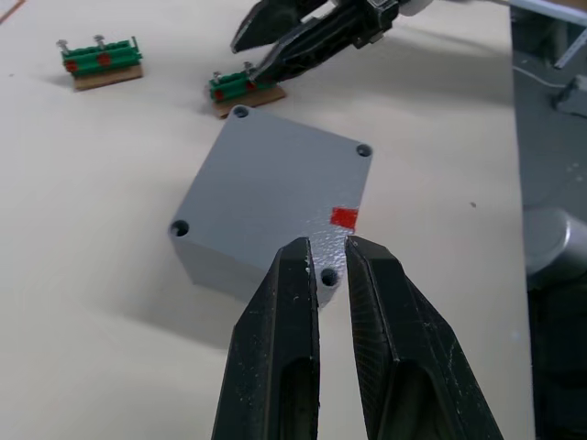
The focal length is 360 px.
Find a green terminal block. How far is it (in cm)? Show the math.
Location: (227, 87)
Edges: (241, 71), (244, 95)
Size in pixels = √((244 − 241)² + (95 − 71)²) = 24 px
True size ≈ 1.5 cm
Distance = focal length × true size / size in pixels = 360 × 1.5 / 24 = 22.5 cm
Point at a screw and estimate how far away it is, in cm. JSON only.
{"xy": [61, 43], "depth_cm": 22.0}
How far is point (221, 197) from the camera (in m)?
0.148
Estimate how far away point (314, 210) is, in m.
0.150
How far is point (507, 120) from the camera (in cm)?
28.0
